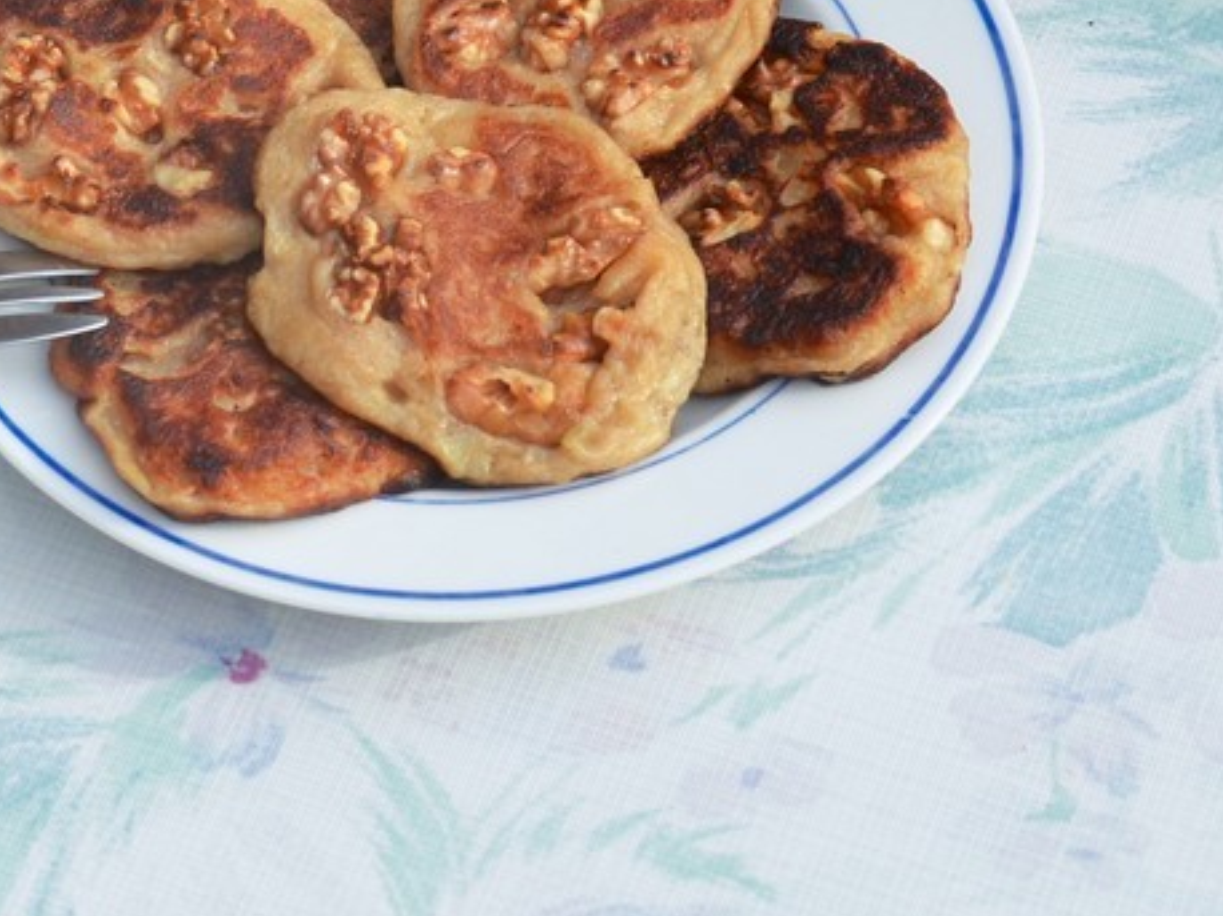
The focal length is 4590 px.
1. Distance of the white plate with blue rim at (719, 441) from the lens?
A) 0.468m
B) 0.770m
B)
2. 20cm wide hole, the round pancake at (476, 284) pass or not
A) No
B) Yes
B)
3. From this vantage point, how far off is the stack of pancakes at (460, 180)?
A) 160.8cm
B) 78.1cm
B)
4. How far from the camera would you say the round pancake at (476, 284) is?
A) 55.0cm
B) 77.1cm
B)
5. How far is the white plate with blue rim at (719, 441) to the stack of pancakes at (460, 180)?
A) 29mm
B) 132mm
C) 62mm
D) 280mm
C)
